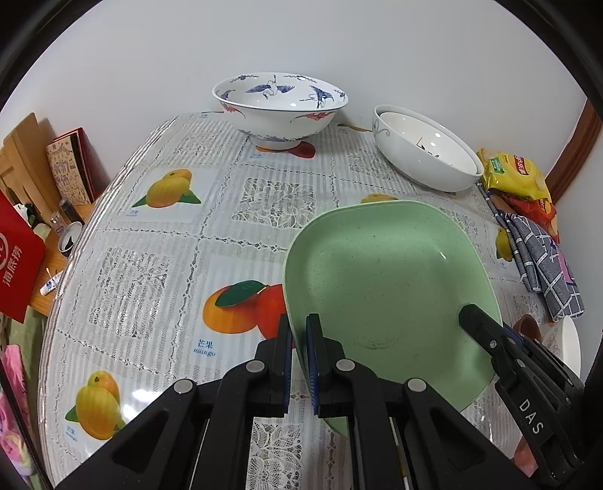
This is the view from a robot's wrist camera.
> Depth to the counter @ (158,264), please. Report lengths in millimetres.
182 mm.
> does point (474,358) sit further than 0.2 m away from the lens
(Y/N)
N.
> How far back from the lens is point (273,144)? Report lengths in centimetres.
28.0 cm.
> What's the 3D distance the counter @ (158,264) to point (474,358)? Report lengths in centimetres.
26.4 cm.
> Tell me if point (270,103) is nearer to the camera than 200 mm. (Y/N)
N.
